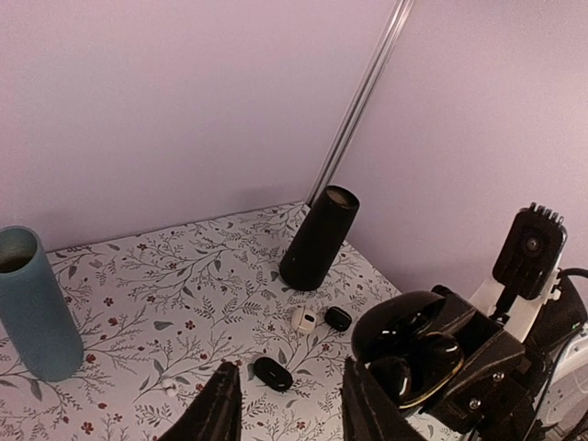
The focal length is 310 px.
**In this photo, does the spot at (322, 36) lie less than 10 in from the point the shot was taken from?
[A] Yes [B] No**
[B] No

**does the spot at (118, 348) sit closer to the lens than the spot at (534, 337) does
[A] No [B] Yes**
[A] No

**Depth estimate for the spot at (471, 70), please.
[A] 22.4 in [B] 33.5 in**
[A] 22.4 in

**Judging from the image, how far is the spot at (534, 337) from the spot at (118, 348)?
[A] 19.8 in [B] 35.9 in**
[A] 19.8 in

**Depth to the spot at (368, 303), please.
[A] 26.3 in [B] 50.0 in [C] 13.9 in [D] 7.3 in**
[A] 26.3 in

